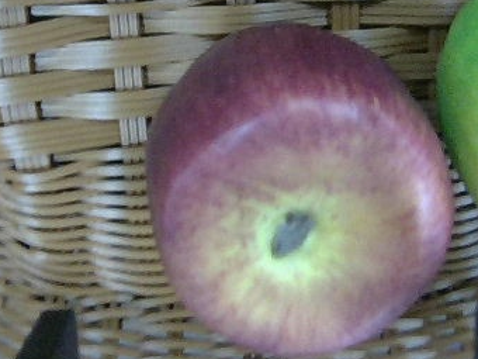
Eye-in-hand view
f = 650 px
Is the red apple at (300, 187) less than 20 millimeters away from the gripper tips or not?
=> nope
